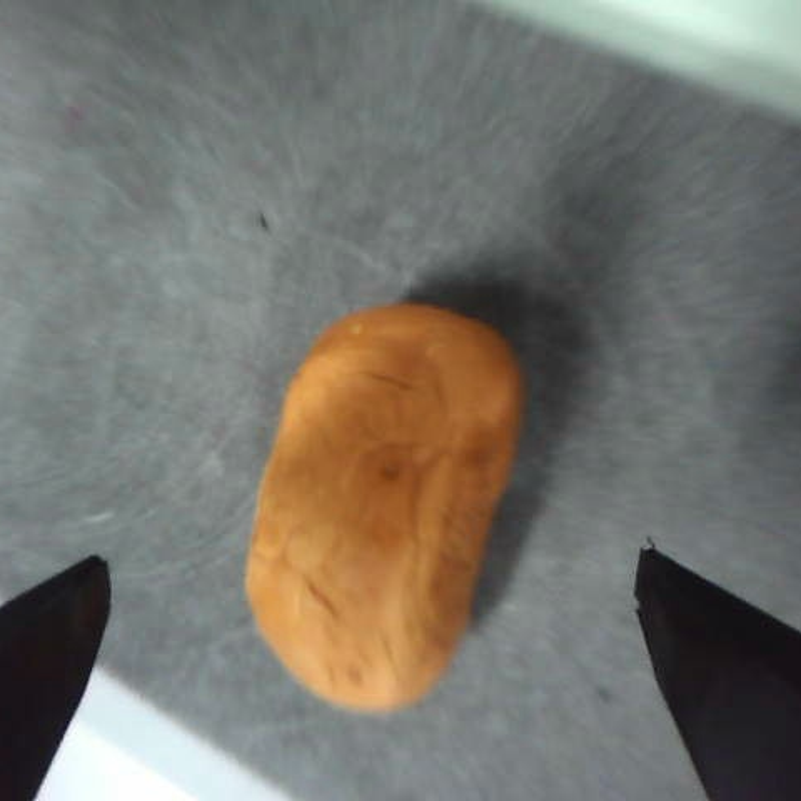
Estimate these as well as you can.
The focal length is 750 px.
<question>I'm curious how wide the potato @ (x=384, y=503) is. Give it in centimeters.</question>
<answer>The potato @ (x=384, y=503): about 4.9 cm.</answer>
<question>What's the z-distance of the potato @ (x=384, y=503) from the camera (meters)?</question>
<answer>The potato @ (x=384, y=503) sits about 0.145 m away.</answer>
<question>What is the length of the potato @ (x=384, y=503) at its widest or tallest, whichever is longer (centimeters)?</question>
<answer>It comes to about 8.7 cm.</answer>
